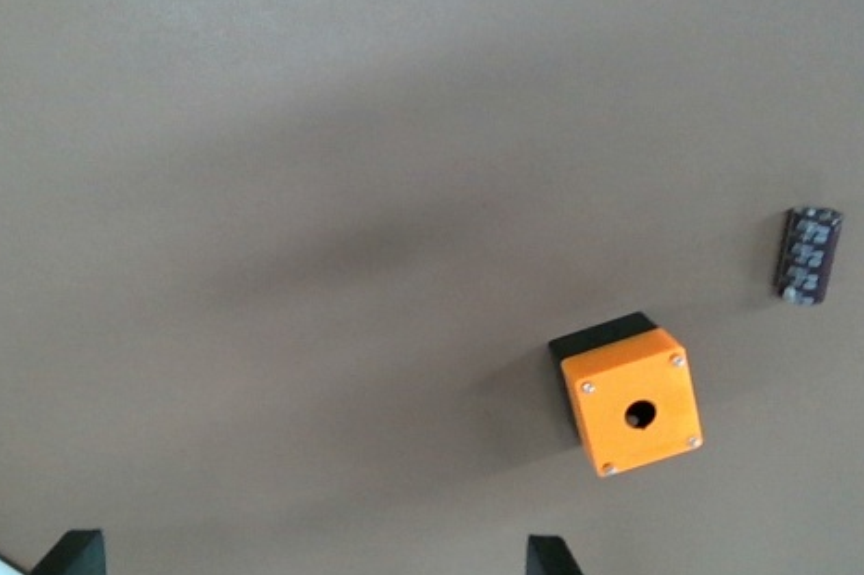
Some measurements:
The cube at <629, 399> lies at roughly 463 millimeters from the camera.
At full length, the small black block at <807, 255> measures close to 66 millimeters.
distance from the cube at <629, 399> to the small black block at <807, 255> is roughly 157 millimeters
